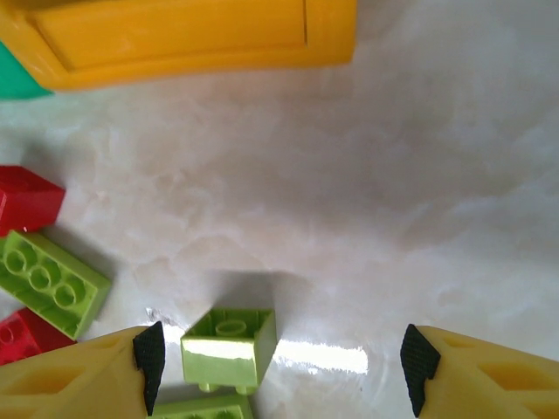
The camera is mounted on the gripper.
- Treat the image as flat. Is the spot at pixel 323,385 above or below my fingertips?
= below
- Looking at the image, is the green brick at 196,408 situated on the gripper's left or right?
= left
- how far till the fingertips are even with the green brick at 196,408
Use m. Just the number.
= 0.038
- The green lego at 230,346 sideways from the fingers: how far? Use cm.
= 1.9 left
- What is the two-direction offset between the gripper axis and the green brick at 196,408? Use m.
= 0.040 left; 0.082 down
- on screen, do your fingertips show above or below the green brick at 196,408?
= above
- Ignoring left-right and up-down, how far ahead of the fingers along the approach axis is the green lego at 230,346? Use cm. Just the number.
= 2.7
